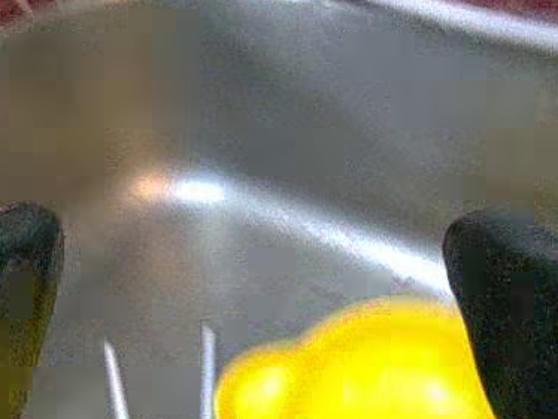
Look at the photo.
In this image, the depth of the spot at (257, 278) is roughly 341 mm.
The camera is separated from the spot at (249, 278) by 341 mm.
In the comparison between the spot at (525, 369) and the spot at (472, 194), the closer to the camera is the spot at (525, 369).
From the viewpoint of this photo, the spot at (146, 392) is 288 mm away.
